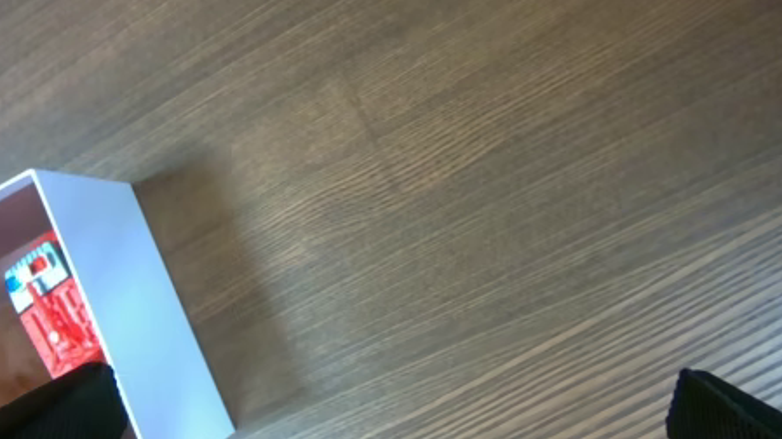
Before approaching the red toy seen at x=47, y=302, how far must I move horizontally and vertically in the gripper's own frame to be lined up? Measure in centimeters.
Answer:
The gripper should go 20.7 centimeters to the left and 13.0 centimeters down.
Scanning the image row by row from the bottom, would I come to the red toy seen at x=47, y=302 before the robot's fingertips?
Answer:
No.
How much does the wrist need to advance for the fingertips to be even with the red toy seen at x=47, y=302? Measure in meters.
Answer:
0.201 meters forward.
